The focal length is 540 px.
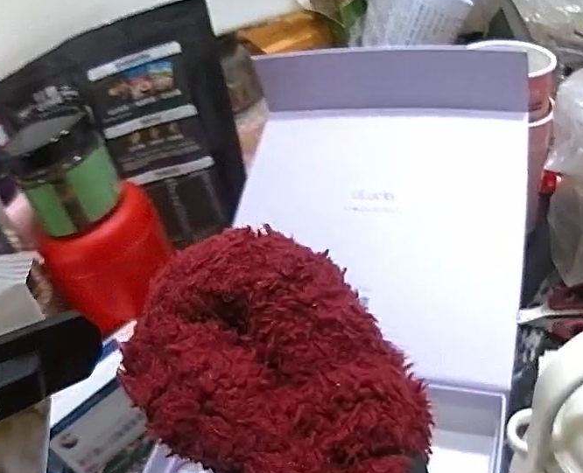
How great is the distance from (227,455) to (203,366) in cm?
2.0

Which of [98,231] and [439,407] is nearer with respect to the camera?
[439,407]

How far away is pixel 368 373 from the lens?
10.7 cm

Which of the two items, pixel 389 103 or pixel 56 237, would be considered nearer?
pixel 56 237

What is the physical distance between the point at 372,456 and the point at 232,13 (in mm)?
561

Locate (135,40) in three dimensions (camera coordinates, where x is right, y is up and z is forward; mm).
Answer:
(-129, 164, 413)

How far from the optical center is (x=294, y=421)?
0.330 feet

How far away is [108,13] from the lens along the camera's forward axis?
51.9 centimetres

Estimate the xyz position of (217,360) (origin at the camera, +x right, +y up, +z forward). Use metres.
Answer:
(-0.016, -0.026, 0.111)

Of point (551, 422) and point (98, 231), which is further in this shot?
point (98, 231)

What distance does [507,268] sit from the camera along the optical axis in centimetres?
33.9

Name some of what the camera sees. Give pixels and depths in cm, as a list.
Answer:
- fluffy dark-red sock (280, 418): 10.1 cm

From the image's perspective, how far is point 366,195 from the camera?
15.81 inches

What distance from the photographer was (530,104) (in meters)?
0.394

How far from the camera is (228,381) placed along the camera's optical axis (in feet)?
0.351

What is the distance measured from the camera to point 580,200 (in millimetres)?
394

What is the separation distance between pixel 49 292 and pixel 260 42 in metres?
0.356

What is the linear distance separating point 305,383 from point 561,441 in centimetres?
14.5
